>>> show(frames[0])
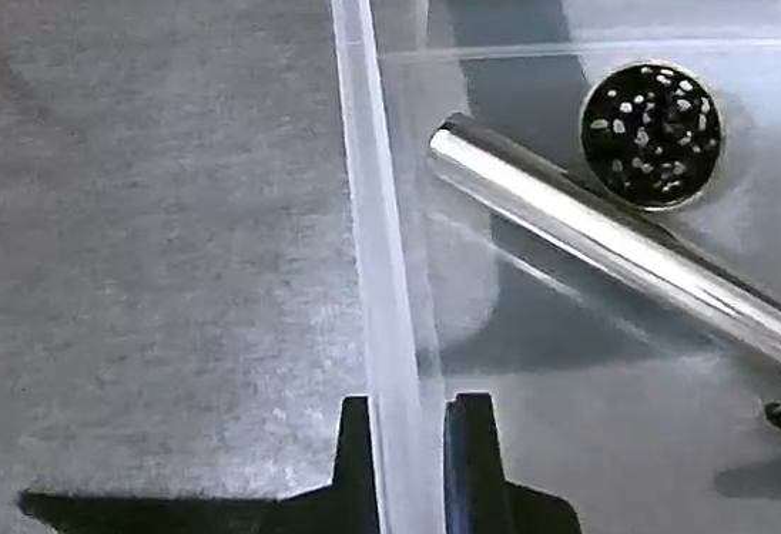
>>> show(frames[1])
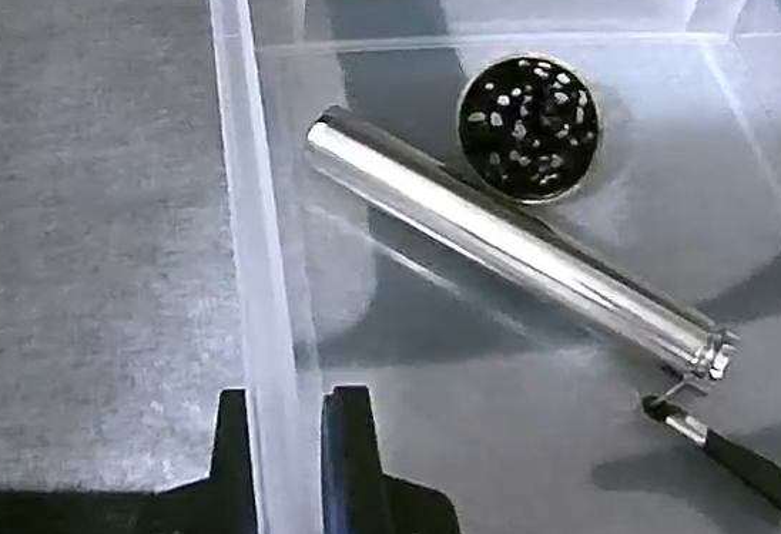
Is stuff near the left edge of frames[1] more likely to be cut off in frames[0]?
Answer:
no
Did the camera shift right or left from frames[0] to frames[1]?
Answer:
right
